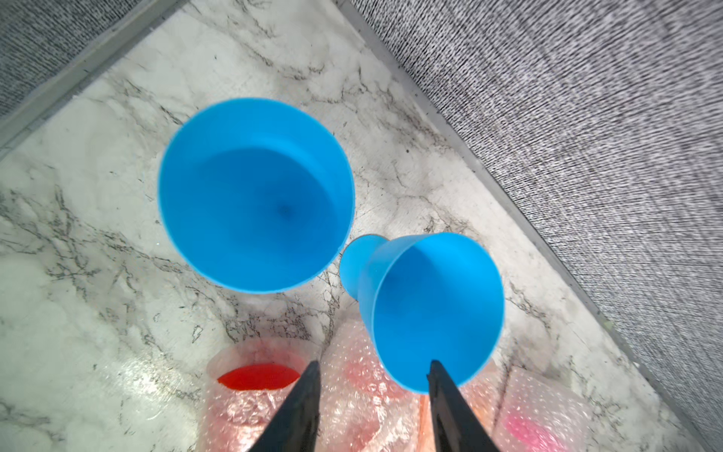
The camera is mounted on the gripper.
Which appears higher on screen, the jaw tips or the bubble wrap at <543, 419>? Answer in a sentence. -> The jaw tips are higher in the 2D image.
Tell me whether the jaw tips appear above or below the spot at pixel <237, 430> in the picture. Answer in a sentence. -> The jaw tips appear above the spot at pixel <237, 430> in the picture.
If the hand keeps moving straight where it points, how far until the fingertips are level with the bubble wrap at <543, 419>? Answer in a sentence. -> Looking down the gripper's axis, the fingertips are behind the bubble wrap at <543, 419> by 11.0cm.
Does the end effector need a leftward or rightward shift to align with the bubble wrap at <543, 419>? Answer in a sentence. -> In the photo, the bubble wrap at <543, 419> is found to the right of the gripper.
